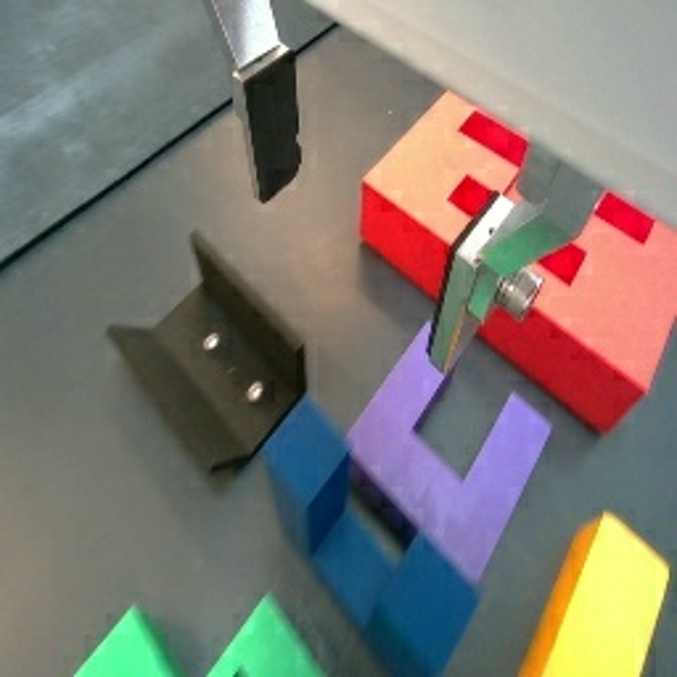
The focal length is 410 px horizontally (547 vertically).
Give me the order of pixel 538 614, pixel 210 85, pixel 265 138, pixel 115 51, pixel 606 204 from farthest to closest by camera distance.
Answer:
pixel 210 85 > pixel 115 51 > pixel 606 204 > pixel 538 614 > pixel 265 138

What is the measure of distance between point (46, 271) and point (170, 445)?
18.8cm

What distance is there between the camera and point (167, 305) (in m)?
0.35

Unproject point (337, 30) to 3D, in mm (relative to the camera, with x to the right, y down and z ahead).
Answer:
(8, -312, 554)

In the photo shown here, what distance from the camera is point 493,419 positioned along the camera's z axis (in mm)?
306

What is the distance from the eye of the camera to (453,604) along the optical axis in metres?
0.16

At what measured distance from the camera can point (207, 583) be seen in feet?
0.84

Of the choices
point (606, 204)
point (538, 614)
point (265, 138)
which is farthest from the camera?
point (606, 204)

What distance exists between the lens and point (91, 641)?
0.24m

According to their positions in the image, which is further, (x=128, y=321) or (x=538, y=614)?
(x=128, y=321)

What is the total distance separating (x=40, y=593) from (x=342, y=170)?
361mm

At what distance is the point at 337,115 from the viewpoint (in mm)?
472

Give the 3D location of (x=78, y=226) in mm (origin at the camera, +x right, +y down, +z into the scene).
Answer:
(-243, -81, 393)

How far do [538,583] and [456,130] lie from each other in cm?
28.1

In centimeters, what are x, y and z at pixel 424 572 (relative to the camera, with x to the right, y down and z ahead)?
(3.8, 7.1, 16.6)

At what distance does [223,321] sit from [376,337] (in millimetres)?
126

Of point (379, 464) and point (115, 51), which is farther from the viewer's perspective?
point (115, 51)

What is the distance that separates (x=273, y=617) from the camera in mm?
222

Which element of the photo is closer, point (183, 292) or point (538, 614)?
point (538, 614)

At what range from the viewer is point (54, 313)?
348mm

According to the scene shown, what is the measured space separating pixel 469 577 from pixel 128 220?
0.37 meters

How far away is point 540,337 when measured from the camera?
0.29m

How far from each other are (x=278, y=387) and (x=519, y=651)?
20.0 centimetres
